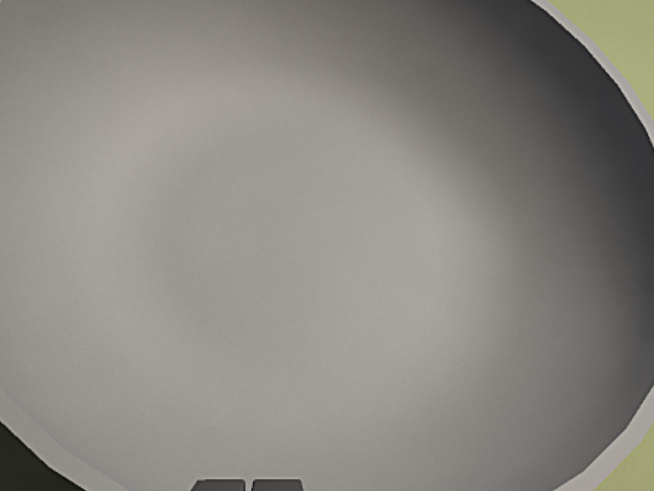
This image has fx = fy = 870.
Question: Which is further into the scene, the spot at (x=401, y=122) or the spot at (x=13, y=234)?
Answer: The spot at (x=401, y=122)

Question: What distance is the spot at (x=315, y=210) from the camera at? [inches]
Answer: Approx. 7.3 inches

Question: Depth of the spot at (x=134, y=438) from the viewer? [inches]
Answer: Approx. 5.5 inches

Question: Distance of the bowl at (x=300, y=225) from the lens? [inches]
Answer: Approx. 7.2 inches

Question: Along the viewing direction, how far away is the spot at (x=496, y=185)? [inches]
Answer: Approx. 7.6 inches

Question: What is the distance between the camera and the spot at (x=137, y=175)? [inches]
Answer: Approx. 7.1 inches

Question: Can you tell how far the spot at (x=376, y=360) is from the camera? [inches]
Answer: Approx. 6.6 inches

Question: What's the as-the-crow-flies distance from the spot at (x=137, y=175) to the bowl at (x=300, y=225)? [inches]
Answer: Approx. 1.4 inches

